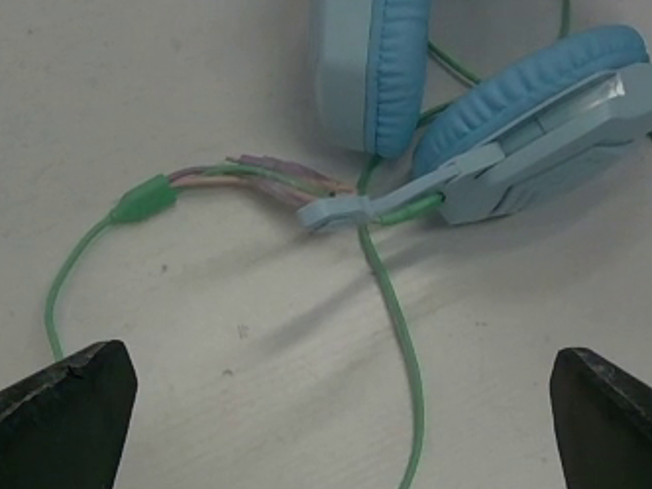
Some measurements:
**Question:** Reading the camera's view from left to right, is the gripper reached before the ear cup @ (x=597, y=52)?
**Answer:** yes

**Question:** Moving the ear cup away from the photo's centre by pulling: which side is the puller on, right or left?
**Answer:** right

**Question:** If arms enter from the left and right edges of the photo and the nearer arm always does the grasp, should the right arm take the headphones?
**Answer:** yes

